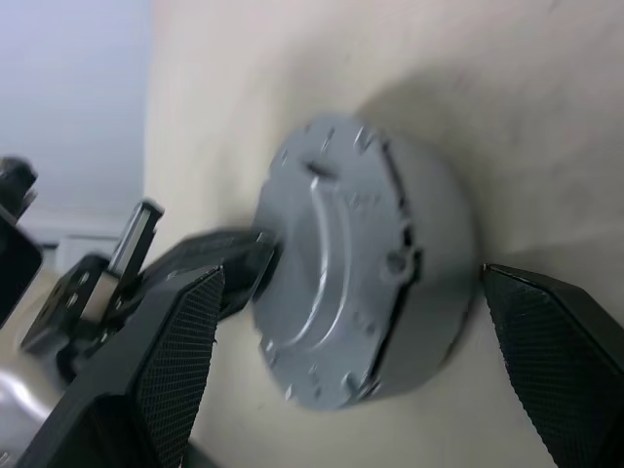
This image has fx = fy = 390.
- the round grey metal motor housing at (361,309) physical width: 6.2 centimetres
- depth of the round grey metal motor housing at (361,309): 9.1 centimetres
